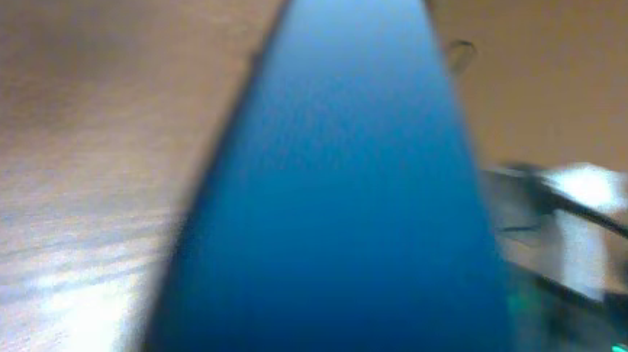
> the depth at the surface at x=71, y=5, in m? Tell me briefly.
The surface at x=71, y=5 has a depth from the camera of 0.248 meters.
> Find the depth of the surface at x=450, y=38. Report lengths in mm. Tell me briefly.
The surface at x=450, y=38 has a depth from the camera of 934 millimeters.
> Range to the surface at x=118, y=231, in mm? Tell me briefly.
The surface at x=118, y=231 has a depth from the camera of 287 millimeters.
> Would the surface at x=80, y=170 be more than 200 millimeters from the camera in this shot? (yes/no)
yes
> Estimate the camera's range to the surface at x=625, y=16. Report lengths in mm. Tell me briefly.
From the lens, the surface at x=625, y=16 is about 773 millimeters away.
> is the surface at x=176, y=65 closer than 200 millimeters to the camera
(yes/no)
no
